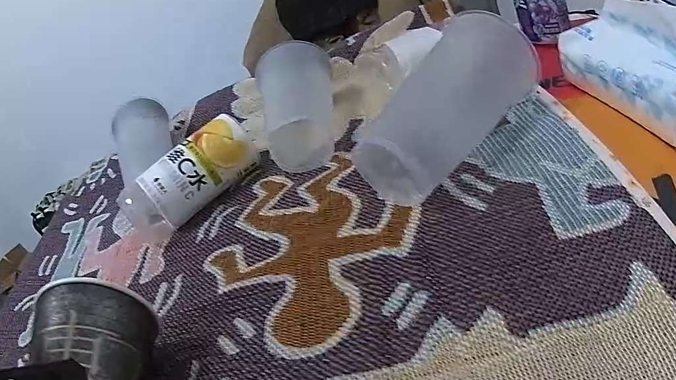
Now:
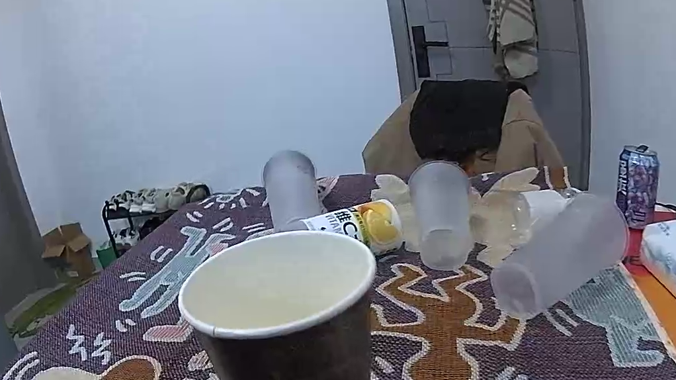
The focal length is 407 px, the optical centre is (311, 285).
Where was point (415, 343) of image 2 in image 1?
[277, 285]
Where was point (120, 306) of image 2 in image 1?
[19, 343]
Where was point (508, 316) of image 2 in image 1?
[395, 205]
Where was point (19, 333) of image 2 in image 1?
hidden
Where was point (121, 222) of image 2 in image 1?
hidden
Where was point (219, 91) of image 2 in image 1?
[91, 61]
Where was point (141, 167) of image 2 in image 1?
[50, 165]
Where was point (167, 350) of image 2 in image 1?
hidden
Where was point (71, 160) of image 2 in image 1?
out of view
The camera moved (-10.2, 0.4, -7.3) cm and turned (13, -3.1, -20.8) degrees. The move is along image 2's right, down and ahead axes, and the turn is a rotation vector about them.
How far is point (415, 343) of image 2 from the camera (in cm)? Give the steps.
Match in image 1: (277, 285)
Lens distortion: small
Without the rotation = (277, 285) rotated by (-13, 3.1, 20.8) degrees = (284, 368)
Disparity in x = 284 − 415 = -131 px
Pixels from centre = 284 − 311 = -27 px
Depth = (focal length × move right − pixels from centre × move ahead) / disparity = (407 × (-10.2) − (-27) × (-7.3)) / (-131) = (-4151.4 − 197.1) / (-131) = -4348.5 / (-131) = 33.2 cm
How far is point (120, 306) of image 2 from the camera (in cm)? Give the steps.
Match in image 1: (19, 343)
Lens distortion: too large to triangulate
Depth ≈ 46.1 cm
